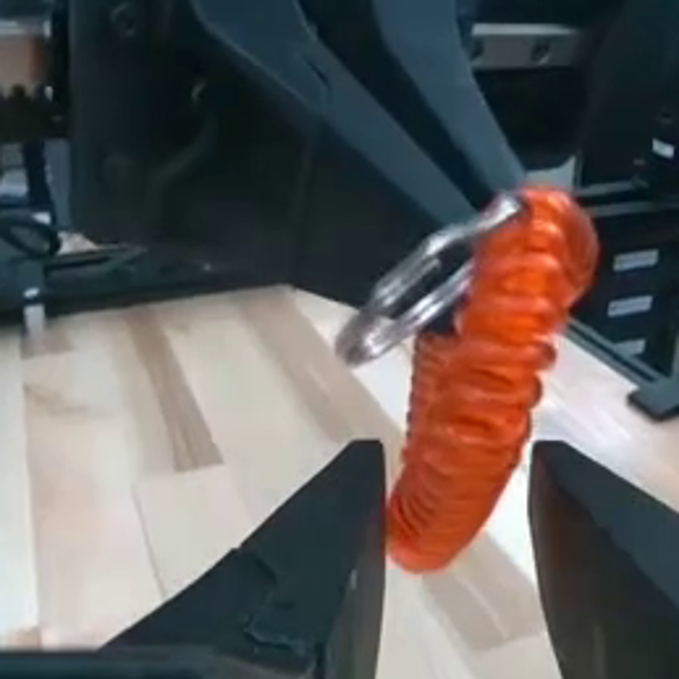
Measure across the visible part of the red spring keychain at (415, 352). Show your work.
Actual size ~ 2.5 cm
Edge pixels: (347, 325), (535, 400)
Size in pixels = sqrt((535 - 347)**2 + (400 - 325)**2) = 202 px
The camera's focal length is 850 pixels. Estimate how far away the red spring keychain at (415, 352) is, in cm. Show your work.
Depth = focal length * actual size / size in pixels = 850 * 2.5 / 202 = 10.5 cm
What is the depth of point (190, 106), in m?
0.127
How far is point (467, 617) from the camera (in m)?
0.314
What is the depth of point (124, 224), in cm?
13.7
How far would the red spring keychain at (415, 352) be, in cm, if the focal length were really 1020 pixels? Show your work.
Depth = focal length * actual size / size in pixels = 1020 * 2.5 / 202 = 12.6 cm
